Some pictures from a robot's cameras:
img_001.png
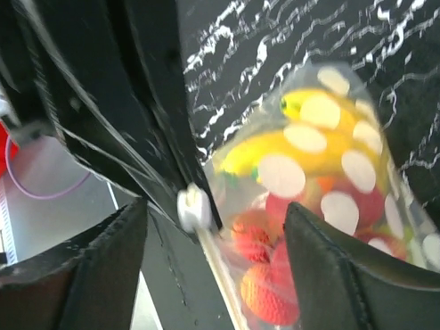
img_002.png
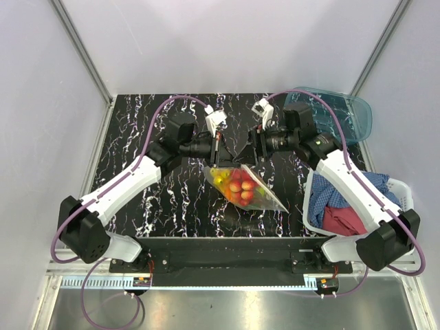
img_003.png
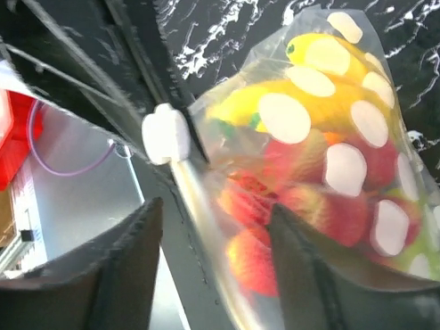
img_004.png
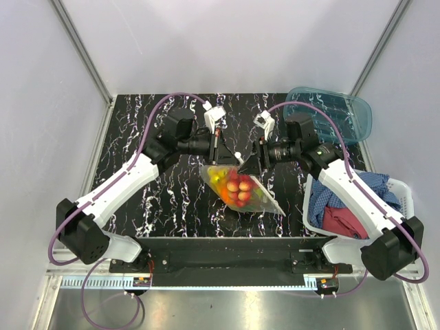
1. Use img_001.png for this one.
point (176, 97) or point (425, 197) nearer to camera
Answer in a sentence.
Point (176, 97) and point (425, 197) differ in depth, and the closer of them is point (176, 97).
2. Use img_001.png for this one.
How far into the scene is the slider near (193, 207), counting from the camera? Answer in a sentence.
Along the camera's viewing axis, the slider near (193, 207) is 146 mm out.
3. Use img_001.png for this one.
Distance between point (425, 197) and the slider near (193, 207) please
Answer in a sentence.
Measured in 3D, the distance from point (425, 197) to the slider near (193, 207) is 284 mm.
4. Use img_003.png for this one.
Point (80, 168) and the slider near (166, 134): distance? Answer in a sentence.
The distance from point (80, 168) to the slider near (166, 134) is 642 mm.
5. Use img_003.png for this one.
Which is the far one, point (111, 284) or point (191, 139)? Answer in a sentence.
Of the pair point (111, 284) and point (191, 139), the one farther out is point (191, 139).
